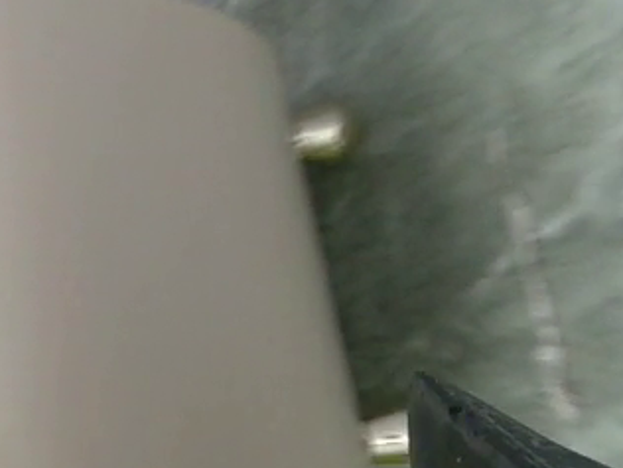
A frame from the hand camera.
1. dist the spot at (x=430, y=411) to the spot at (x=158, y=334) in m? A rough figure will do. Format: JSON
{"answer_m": 0.10}
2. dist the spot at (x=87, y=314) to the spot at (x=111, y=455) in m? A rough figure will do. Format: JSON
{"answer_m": 0.04}
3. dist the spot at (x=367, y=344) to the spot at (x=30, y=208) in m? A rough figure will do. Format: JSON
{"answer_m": 0.19}
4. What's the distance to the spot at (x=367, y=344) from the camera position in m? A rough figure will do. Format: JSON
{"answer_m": 0.36}
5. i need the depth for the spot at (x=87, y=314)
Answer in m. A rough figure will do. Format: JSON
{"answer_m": 0.21}
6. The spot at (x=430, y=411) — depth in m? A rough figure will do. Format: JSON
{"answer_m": 0.14}
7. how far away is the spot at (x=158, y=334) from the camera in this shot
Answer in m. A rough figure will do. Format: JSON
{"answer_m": 0.22}
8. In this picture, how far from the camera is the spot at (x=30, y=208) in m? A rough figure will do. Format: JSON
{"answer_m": 0.21}
